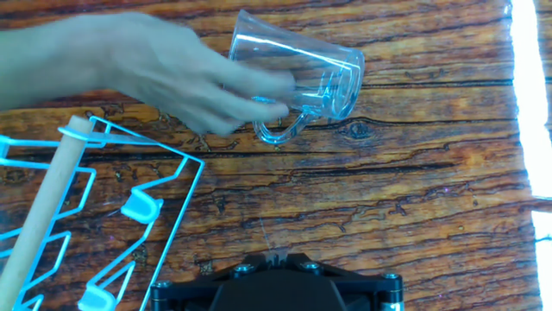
### Point (326, 117) and point (356, 75): which one is nearer to the camera?
point (356, 75)

### the depth at point (239, 223)? (Unit: centimetres) Digits only.
44.6

### Between point (97, 165) and point (189, 70), which is further from where the shot was taken?
point (97, 165)

### Need depth of point (140, 154) from the camera. (Unit: centimetres) Digits only.
43.9

### Work out how far point (89, 247) is from the camera's viewpoint. (Unit: centimetres) Digits only.
43.9

### How far is point (356, 75) from point (89, 247)? (Unit: centimetres) Digits only.
34.5

### Compute the norm of the vector from point (140, 154) to point (326, 117). (Unit: centimetres) Digits only.
21.5

